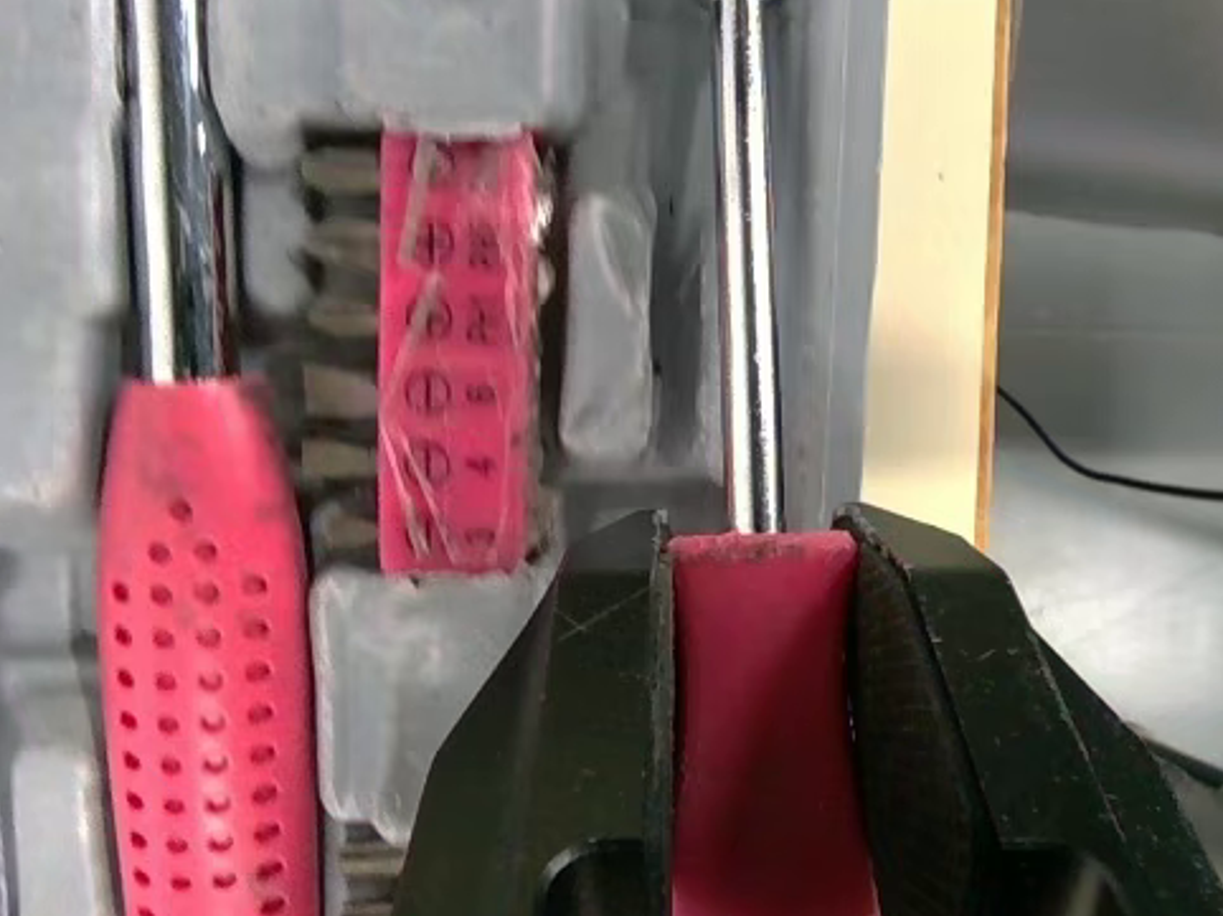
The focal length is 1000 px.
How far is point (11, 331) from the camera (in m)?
0.10
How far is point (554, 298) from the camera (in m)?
0.11
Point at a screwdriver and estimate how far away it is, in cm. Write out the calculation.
Pixel: (206, 645)
Edge pixels: (107, 471), (284, 463)
Size in the image = √((284 − 107)² + (471 − 463)²) = 177 px
Actual size ≈ 1.8 cm
Depth = focal length × actual size ÷ size in the image = 1000 × 1.8 ÷ 177 = 10.2 cm
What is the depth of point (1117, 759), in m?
0.06
